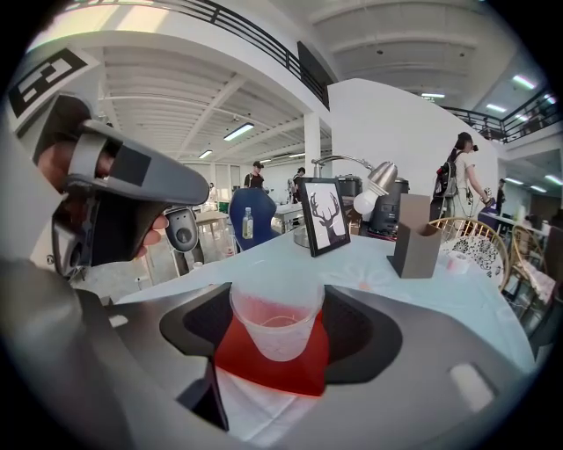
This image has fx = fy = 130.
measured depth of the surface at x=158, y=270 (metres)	1.584
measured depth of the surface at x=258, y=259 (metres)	0.308
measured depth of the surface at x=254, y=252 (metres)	0.343
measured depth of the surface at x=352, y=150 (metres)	2.377
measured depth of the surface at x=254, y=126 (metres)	3.047
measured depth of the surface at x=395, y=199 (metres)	1.660
